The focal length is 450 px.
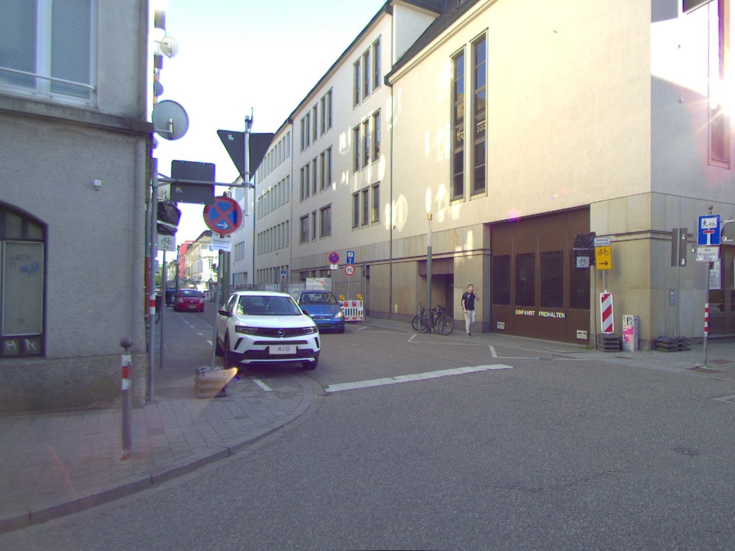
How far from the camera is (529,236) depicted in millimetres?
15672

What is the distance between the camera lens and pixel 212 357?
1013 cm

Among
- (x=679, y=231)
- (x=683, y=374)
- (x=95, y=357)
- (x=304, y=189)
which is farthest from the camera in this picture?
(x=304, y=189)

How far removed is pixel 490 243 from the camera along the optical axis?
57.2 feet

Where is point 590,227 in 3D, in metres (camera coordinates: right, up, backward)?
(6.44, 1.33, -12.70)

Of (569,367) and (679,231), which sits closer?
(569,367)

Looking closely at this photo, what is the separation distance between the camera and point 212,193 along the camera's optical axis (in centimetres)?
713

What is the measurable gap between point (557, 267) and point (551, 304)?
8.16ft

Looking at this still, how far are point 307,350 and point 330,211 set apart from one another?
2407 centimetres

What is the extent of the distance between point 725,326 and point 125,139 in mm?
15750

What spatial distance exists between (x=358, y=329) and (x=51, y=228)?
11611 mm

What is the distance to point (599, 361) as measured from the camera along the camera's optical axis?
9003 mm

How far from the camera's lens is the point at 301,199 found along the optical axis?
125 ft

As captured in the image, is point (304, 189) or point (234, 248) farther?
point (234, 248)

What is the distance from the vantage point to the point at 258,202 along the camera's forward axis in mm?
52670

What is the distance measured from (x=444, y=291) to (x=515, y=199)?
7475mm

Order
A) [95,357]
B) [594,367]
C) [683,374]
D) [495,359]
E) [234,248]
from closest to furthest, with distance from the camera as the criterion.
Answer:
[95,357], [683,374], [594,367], [495,359], [234,248]

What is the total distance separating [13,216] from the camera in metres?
5.91

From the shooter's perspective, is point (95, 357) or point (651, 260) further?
point (651, 260)

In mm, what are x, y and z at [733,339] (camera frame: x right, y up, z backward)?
(10334, -1724, -12118)

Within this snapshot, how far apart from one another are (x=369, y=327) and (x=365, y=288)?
10003mm

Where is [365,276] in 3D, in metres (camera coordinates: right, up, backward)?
(-0.07, -0.07, -27.63)

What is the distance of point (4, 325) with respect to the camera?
5.84 meters
